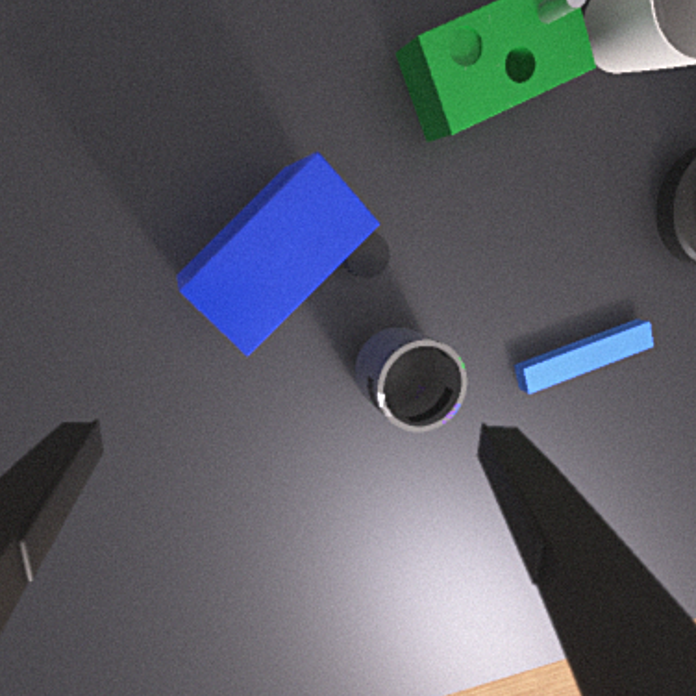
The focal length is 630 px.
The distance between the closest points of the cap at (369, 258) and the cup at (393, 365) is 40 mm.
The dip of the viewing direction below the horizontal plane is 71°.
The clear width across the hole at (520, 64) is 20 mm.
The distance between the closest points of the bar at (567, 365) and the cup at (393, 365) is 63 mm.
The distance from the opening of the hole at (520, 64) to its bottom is 20 mm.
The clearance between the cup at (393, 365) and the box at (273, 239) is 74 mm.
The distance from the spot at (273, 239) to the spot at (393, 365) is 161 mm.
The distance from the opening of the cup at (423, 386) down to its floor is 48 mm.
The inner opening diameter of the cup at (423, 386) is 53 mm.
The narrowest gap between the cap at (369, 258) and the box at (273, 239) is 13 mm.
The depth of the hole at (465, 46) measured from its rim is 4 mm.
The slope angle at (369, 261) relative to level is 0°.
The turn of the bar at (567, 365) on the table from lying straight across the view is 16°.
